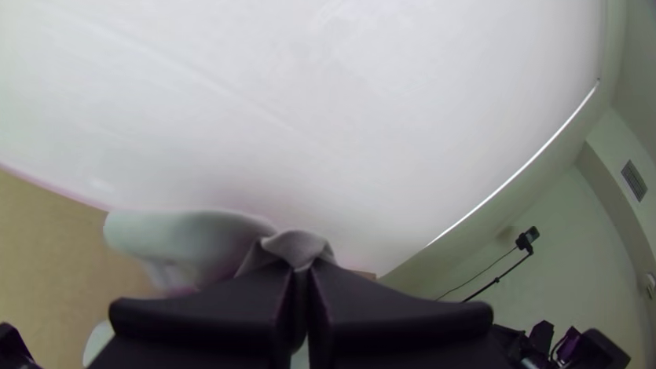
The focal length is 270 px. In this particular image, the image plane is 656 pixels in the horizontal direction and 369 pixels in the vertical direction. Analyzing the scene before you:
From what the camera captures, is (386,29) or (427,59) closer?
(386,29)

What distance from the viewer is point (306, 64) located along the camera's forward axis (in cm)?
29.6

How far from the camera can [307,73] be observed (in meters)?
0.305

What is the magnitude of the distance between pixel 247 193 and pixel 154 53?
25.2cm

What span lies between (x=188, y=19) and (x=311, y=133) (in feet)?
0.733

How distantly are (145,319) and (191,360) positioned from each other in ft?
0.034

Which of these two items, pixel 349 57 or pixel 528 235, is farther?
pixel 528 235

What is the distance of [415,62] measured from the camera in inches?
13.69

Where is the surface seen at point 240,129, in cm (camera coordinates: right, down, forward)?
(-10.9, -6.9, 32.4)

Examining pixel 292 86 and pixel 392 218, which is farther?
pixel 392 218

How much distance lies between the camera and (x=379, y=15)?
0.277 m

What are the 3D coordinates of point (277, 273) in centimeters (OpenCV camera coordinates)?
(-1.4, 2.6, 7.4)

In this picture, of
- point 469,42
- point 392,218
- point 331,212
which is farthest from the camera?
point 392,218

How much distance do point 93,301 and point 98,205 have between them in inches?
5.79

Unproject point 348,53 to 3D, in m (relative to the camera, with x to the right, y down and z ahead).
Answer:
(0.028, -0.159, 0.304)

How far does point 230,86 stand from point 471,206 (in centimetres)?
88.1

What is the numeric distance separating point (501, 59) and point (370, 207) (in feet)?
1.365

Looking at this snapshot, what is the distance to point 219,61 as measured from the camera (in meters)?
0.251

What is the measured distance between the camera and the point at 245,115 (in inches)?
12.30

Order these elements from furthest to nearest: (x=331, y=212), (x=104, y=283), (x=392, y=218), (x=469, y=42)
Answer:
1. (x=392, y=218)
2. (x=331, y=212)
3. (x=469, y=42)
4. (x=104, y=283)

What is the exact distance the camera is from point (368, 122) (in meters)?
0.400

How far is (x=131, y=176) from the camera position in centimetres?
29.3

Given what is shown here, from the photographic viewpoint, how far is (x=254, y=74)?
0.280 m
